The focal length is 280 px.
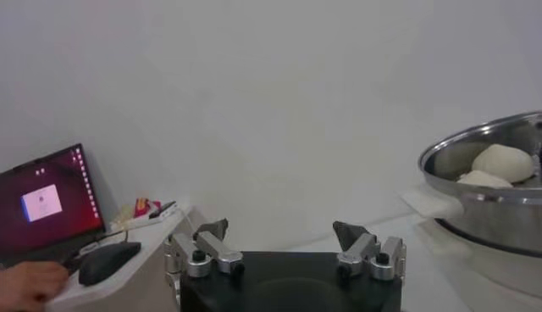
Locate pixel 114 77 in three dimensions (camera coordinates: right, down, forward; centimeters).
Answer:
(-40.2, -20.2, 70.5)

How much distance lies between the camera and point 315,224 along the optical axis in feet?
2.399

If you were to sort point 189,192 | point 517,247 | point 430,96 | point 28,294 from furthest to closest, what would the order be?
point 189,192
point 430,96
point 28,294
point 517,247

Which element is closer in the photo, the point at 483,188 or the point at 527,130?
the point at 483,188

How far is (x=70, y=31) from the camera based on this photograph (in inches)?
27.22

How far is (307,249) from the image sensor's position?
0.705 meters

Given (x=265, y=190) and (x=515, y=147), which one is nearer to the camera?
(x=515, y=147)

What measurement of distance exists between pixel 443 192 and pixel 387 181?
34.4 centimetres

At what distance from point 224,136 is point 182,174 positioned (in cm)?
15.8

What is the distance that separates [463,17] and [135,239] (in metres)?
0.860

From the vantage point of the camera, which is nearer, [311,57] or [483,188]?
[483,188]

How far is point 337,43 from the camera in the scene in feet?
2.057

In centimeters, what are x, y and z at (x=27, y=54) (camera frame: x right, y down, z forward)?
(-63.9, -26.6, 72.0)

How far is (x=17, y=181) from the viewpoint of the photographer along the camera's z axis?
77.5 cm

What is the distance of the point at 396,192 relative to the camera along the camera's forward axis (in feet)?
2.262

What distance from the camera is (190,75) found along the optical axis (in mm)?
681

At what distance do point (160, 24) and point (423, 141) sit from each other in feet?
2.248

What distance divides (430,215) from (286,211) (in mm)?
437

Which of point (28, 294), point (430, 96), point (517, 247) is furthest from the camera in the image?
point (430, 96)

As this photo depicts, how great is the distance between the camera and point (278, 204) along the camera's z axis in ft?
2.399

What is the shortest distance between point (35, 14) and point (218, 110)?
519 millimetres

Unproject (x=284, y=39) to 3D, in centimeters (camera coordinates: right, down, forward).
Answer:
(2.7, -26.9, 63.7)

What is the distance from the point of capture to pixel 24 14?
69.5 centimetres
